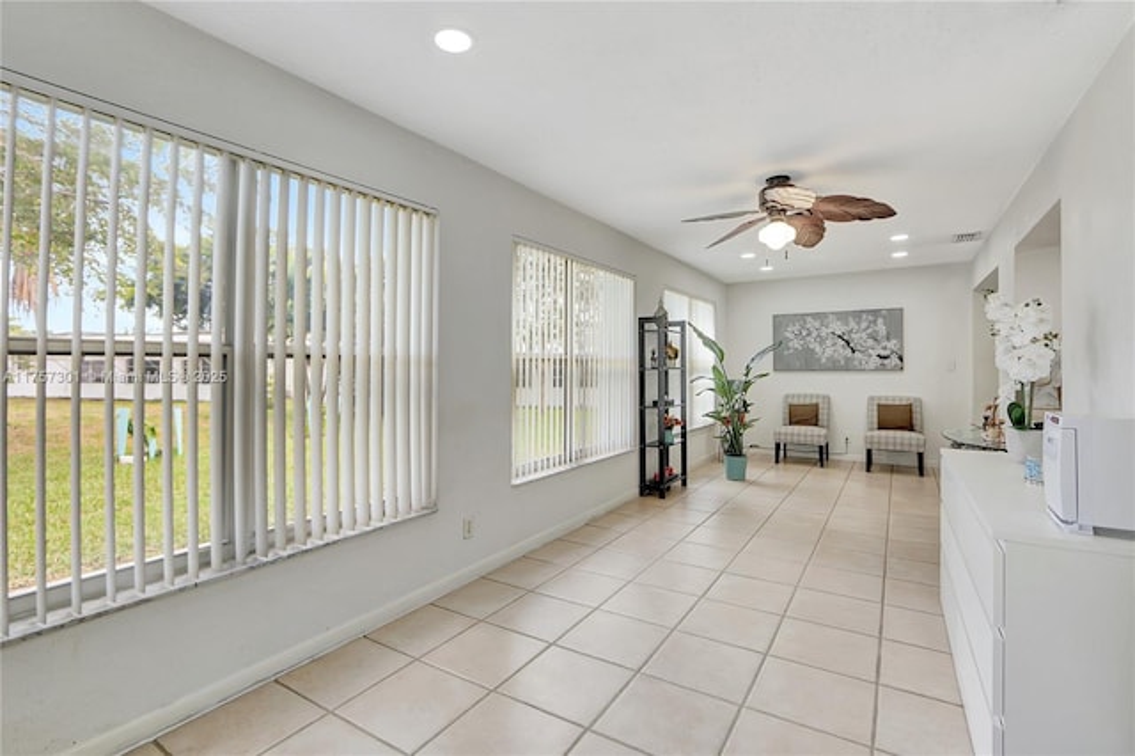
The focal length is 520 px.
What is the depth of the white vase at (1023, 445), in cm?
243.0
